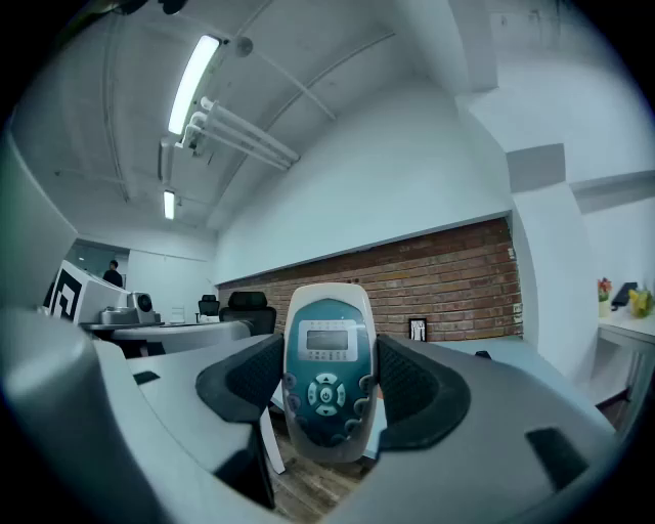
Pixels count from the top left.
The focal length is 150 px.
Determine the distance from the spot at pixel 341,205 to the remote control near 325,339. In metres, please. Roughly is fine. 1.3
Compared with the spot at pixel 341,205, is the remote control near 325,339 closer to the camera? yes
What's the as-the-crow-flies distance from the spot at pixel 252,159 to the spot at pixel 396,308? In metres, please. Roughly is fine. 2.8
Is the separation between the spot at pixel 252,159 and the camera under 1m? no
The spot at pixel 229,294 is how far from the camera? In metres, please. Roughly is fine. 3.2
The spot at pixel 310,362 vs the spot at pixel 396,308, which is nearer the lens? spot at pixel 310,362
